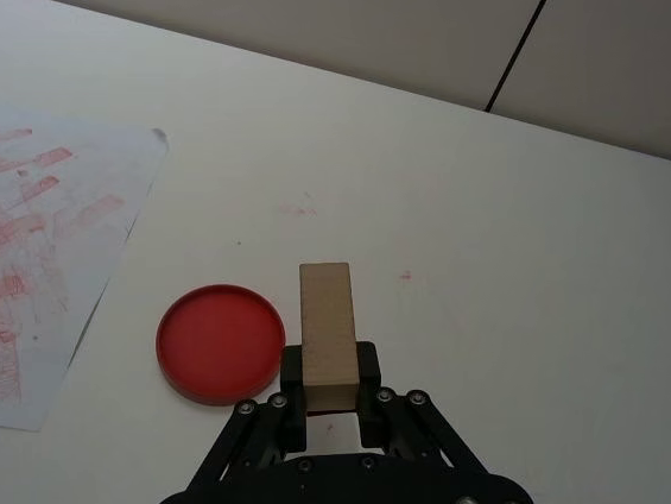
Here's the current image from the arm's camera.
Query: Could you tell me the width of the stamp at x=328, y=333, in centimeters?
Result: Roughly 1.9 cm.
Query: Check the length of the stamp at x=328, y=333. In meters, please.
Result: Roughly 0.053 m.
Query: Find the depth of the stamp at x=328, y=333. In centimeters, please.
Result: Roughly 16.3 cm.
